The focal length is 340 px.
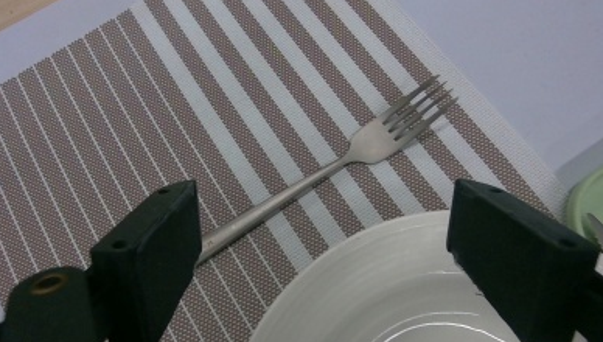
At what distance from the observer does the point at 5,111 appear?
0.728ft

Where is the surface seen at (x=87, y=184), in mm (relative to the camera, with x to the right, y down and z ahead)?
(-132, 8, 206)

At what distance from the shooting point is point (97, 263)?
2.41 inches

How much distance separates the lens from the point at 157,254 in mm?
68

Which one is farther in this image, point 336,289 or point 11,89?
point 11,89

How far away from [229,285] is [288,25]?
0.557 ft

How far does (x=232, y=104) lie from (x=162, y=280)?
0.160 m

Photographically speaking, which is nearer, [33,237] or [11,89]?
[33,237]

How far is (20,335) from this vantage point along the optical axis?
47 mm

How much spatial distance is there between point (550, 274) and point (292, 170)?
0.150 metres

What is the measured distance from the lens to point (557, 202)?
0.623ft

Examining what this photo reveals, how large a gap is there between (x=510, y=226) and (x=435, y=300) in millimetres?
109

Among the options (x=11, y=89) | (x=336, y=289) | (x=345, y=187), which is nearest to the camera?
(x=336, y=289)

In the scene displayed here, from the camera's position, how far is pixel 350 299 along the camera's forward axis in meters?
0.155

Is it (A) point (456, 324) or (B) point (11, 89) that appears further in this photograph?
(B) point (11, 89)

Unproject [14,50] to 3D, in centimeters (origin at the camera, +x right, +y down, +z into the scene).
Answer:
(-20.1, -8.5, 23.4)

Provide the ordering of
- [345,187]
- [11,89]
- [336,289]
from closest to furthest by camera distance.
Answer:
[336,289] < [345,187] < [11,89]

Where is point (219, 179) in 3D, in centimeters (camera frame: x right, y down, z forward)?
(-4.9, 0.5, 20.3)

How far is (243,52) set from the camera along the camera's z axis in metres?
0.224

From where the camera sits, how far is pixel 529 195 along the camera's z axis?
192 millimetres

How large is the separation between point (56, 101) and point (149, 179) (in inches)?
3.48

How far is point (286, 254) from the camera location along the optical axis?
0.190 meters

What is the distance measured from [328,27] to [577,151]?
0.555 feet
